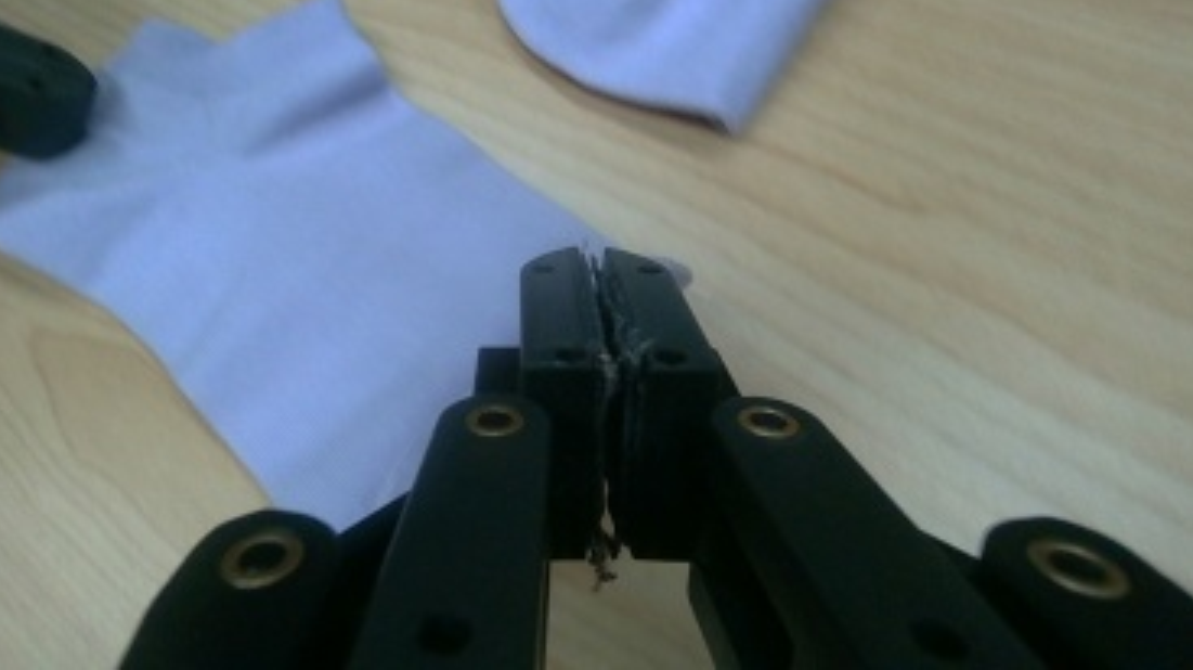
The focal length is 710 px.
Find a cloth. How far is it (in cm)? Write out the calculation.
Pixel: (284, 222)
Edges: (169, 367), (408, 105)
Apparent span = sqrt((408 - 169)**2 + (367 - 105)**2) = 355 px
Actual span ~ 8.0 cm
Depth = focal length * actual span / apparent span = 710 * 8.0 / 355 = 16.0 cm
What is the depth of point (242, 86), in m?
0.171
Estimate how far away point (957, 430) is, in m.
0.131
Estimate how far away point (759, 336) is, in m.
0.142
